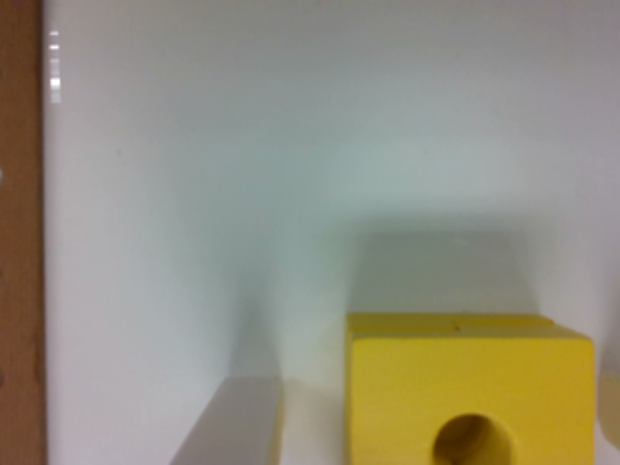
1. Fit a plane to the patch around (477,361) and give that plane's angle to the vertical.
88 deg
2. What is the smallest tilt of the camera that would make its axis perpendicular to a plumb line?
89 deg
